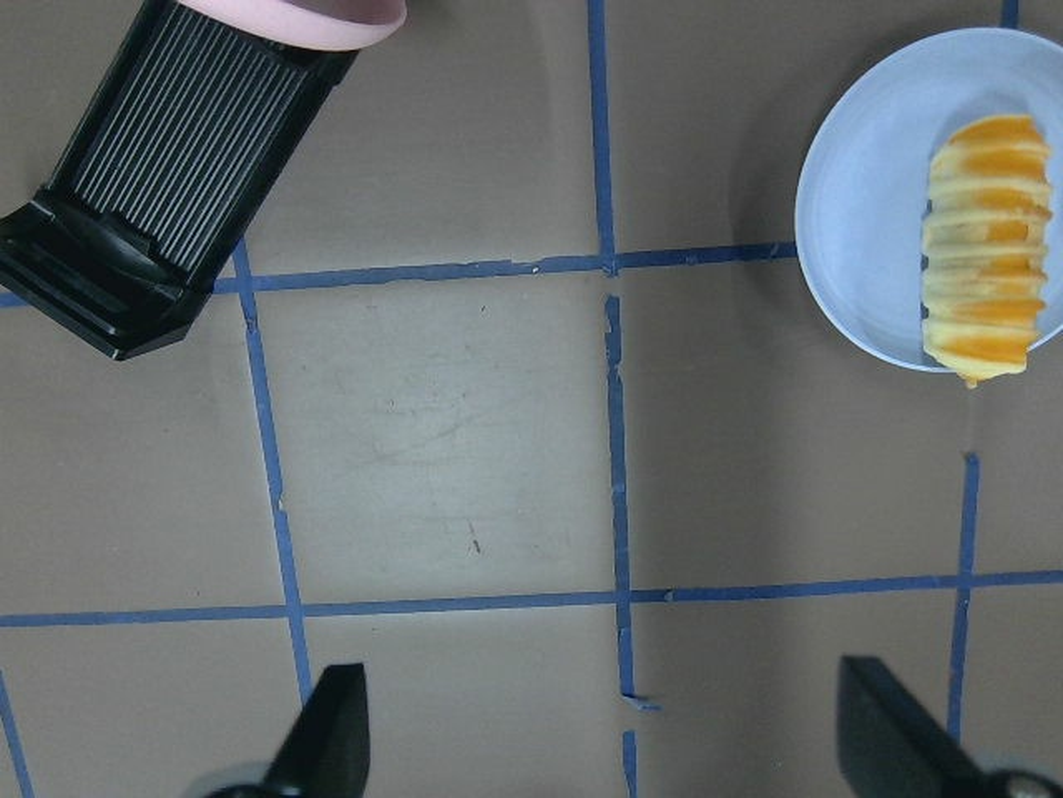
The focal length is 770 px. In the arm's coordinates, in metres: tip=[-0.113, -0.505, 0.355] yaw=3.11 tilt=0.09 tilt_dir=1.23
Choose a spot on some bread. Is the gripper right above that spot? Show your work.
Bread: at (990, 250)
Spot straight below the gripper: (573, 378)
Error right in the image ≈ 0.238 m
Error up in the image ≈ 0.080 m
Image right, in the arm's axes = (cos(yaw), sin(yaw)) = (cos(3.11), sin(3.11)) = (-1.000, 0.032)
Image up, in the arm's axes = (-sin(yaw), cos(yaw)) = (-0.032, -1.000)
Move = error right × image right + error up × image up = 0.238 × (-1.000, 0.032) + 0.080 × (-0.032, -1.000) = (-0.241, -0.072) m
New position = tip + move = (-0.113, -0.505) + (-0.241, -0.072) = (-0.354, -0.577) m
Length of the move = √((-0.241)² + (-0.072)²) = 0.252 m
Lined up (within 0.02 m)? 0.252 ≥ 0.02, so no
